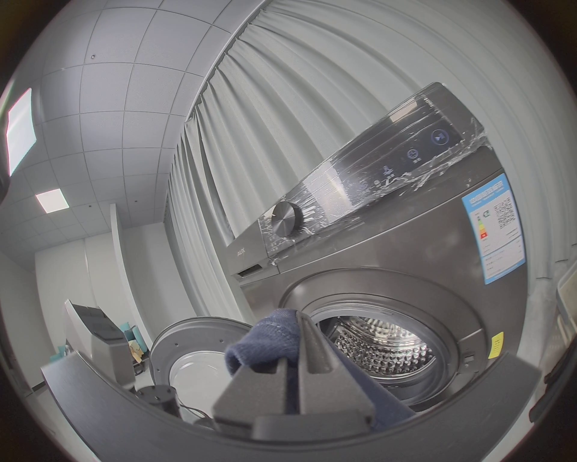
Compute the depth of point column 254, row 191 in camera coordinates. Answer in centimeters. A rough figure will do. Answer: Roughly 107 cm.
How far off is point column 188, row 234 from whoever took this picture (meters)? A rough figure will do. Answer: Estimated at 1.78 m.
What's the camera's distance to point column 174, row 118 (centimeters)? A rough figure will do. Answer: That's 154 cm.
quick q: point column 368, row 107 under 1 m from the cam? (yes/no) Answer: Yes
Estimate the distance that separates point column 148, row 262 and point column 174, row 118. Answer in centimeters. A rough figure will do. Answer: They're about 291 cm apart.
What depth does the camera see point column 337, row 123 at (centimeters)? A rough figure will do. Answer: 67 cm or so.
